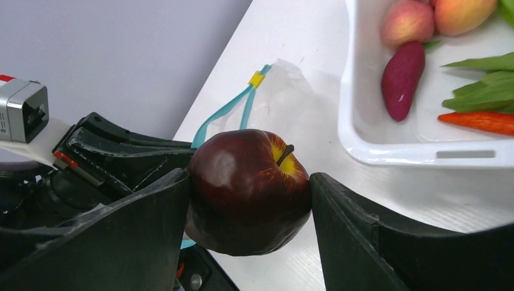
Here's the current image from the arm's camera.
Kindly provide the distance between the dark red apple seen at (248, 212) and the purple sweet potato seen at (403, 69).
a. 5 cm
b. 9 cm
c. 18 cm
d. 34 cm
d
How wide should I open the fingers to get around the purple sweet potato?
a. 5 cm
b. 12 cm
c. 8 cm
a
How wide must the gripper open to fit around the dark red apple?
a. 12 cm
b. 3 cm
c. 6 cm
c
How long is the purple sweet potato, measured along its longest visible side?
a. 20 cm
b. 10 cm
b
